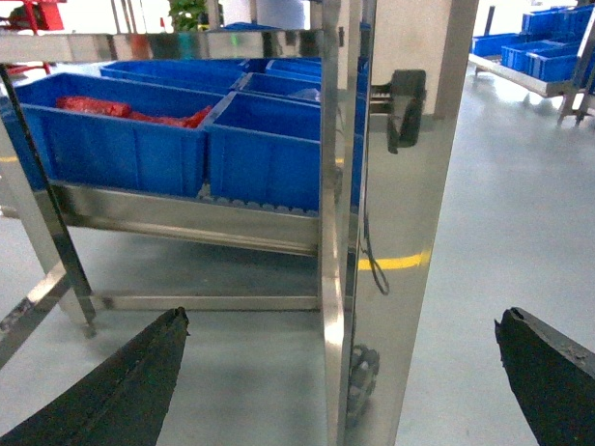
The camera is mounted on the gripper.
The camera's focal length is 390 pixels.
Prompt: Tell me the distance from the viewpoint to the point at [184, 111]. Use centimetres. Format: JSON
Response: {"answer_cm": 112.3}

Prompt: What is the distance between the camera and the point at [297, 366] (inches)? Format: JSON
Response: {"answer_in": 33.0}

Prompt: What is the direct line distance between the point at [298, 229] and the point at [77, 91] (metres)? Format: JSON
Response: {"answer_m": 0.762}

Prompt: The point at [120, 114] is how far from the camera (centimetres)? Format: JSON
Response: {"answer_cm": 107.2}

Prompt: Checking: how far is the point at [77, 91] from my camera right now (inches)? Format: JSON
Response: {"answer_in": 43.4}

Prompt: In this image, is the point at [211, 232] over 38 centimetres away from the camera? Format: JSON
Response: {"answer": true}

